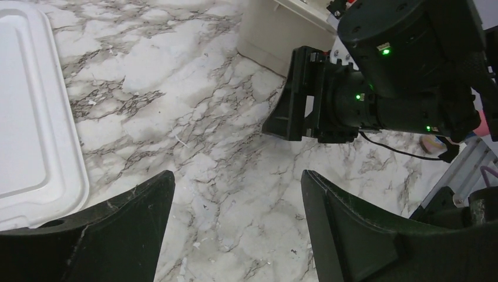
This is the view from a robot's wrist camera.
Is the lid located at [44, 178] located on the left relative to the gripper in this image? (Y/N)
Y
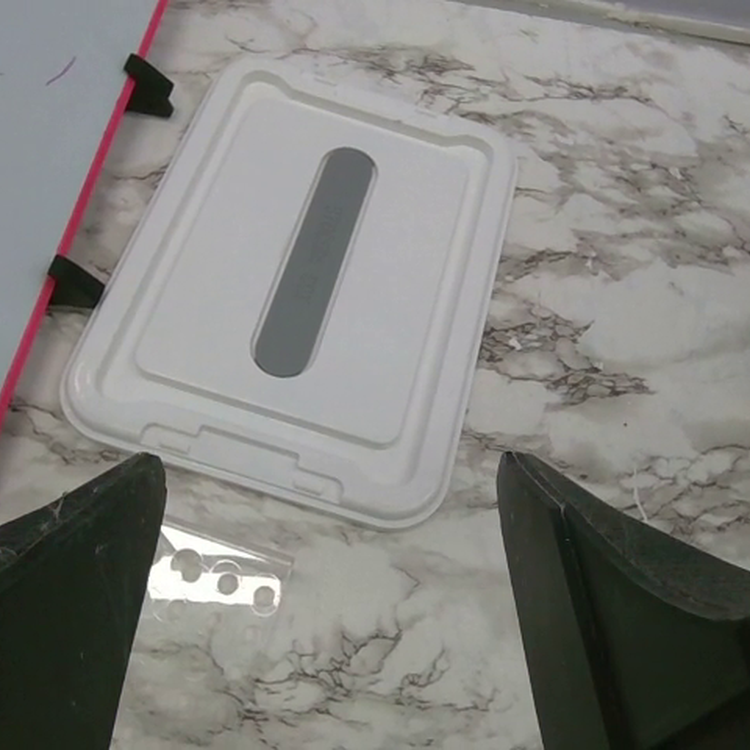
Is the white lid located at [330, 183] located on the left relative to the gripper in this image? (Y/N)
Y
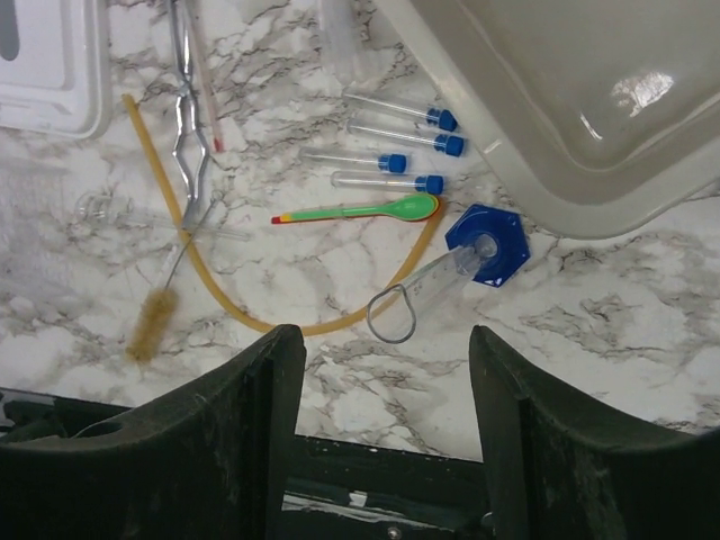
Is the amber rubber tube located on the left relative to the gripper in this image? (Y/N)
Y
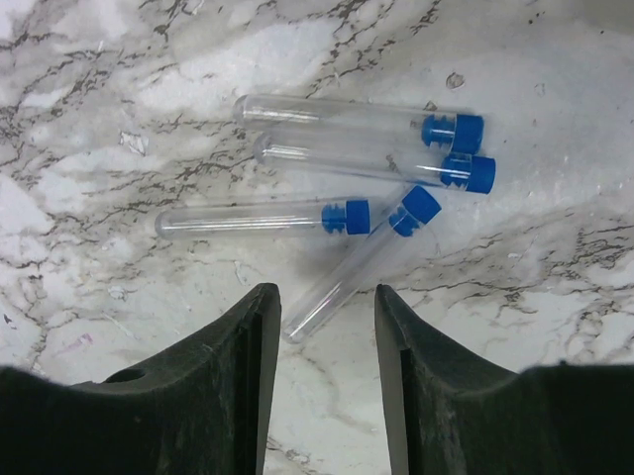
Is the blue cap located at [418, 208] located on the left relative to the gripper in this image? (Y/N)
N
